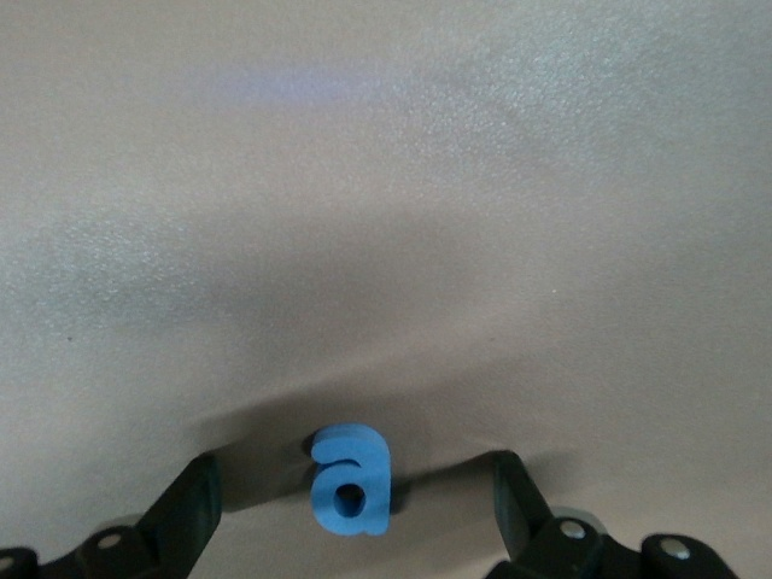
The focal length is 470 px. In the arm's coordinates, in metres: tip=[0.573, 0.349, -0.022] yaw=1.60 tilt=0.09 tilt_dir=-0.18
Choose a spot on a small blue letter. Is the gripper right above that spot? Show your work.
Small blue letter: pixel (352, 481)
Where the gripper would land: (358, 461)
Offset right in the image ≈ 0.000 m
Offset up in the image ≈ 0.009 m, after correcting for the viewing angle (in raw pixels, the point is below the landing spot)
Image right, in the arm's axes = (cos(yaw), sin(yaw)) = (cos(1.60), sin(1.60)) = (-0.029, 1.000)
Image up, in the arm's axes = (-sin(yaw), cos(yaw)) = (-1.000, -0.029)
Move = offset right * image right + offset up * image up = 0.000 * (-0.029, 1.000) + 0.009 * (-1.000, -0.029) = (-0.009, 0.000) m
Goal = tip + move = (0.573, 0.349) + (-0.009, 0.000) = (0.564, 0.349) m
Length of the move = sqrt((-0.009)^2 + 0.000^2) = 0.009 m
Lined up (within 0.02 m)? 0.009 < 0.02, so yes
